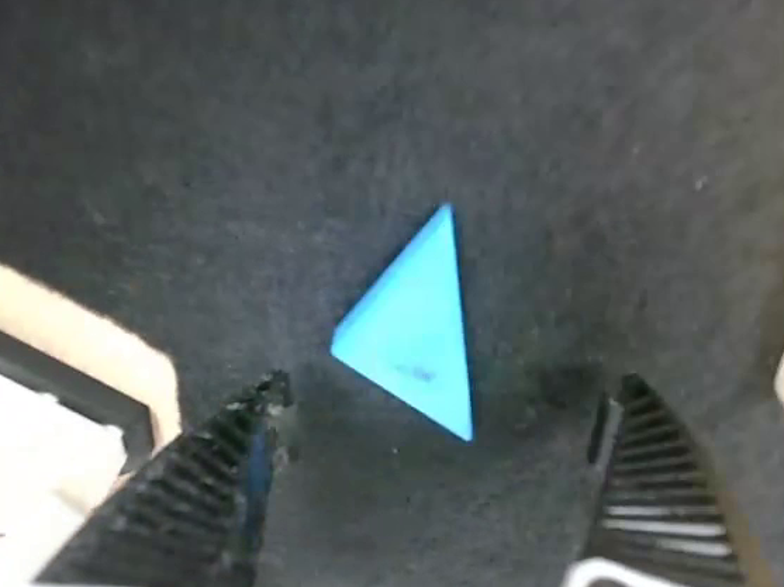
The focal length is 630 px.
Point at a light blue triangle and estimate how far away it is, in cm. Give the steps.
Location: (413, 328)
Endpoints: (332, 334), (464, 322)
Apparent size = √((464 - 332)² + (334 - 322)²) = 133 px
Real size ≈ 2.5 cm
Depth = focal length · real size / apparent size = 630 · 2.5 / 133 = 11.8 cm
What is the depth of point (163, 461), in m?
0.100
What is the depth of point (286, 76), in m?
0.102
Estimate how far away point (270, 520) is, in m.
0.153
